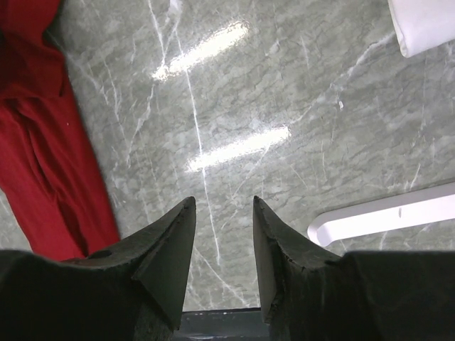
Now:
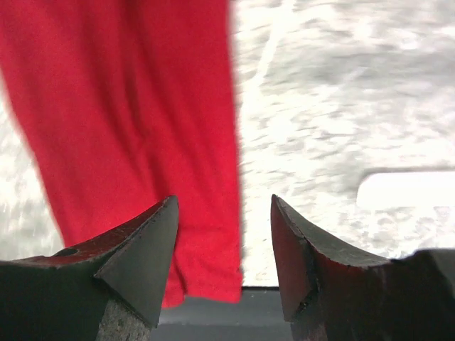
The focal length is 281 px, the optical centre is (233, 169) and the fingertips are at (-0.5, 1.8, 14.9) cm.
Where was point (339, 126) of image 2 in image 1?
[276, 187]
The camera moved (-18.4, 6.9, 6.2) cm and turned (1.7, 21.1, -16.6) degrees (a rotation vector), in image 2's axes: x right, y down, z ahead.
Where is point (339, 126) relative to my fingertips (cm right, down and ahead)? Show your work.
In image 1: (276, 187)
Lens distortion: small
With the camera's turn undone = (276, 187) rotated by (-1.7, -21.1, 16.6) degrees = (164, 192)
Shift in x = 164 - 339 = -175 px
Pixels from centre = 164 - 233 = -69 px
Depth = (focal length * move right - pixels from centre * move ahead) / shift = (281 * (-18.4) - (-69) * 6.2) / (-175) = (-5170.4 - (-427.8)) / (-175) = -4742.6 / (-175) = 27.1 cm
Right of the camera = (x - centre x) * depth / focal length = (339 - 233) * 27.1 / 281 = 10.2 cm
Down from the camera = (y - centre y) * depth / focal length = (126 - 169) * 27.1 / 281 = -4.1 cm
From the fingertips = (right, down, depth) - fingertips = (10.2, -4.1, 27.1) - (-0.5, 1.8, 14.9) = (10.7, -5.9, 12.2) cm
Between the fingers? no
